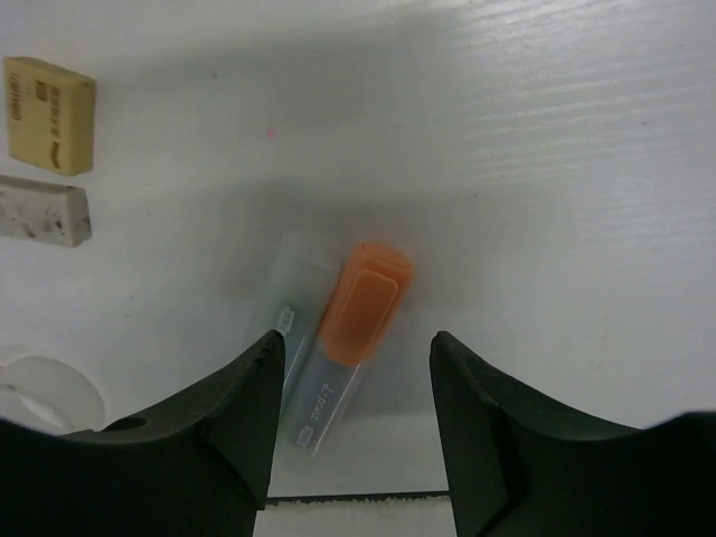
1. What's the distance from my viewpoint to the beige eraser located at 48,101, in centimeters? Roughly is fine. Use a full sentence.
The distance from the camera to the beige eraser located at 48,101 is 13 centimeters.
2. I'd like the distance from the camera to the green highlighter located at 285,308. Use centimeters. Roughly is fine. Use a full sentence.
The z-distance from the camera to the green highlighter located at 285,308 is 16 centimeters.
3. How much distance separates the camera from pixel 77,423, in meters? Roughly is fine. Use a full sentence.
Relative to the camera, pixel 77,423 sits at a depth of 0.21 meters.
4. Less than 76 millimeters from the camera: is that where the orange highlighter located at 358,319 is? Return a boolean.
False
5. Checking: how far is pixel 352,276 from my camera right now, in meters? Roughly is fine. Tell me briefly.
The range from the camera to pixel 352,276 is 0.15 meters.
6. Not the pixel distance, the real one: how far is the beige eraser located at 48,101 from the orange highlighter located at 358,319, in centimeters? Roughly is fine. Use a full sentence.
distance from the beige eraser located at 48,101 to the orange highlighter located at 358,319 is roughly 12 centimeters
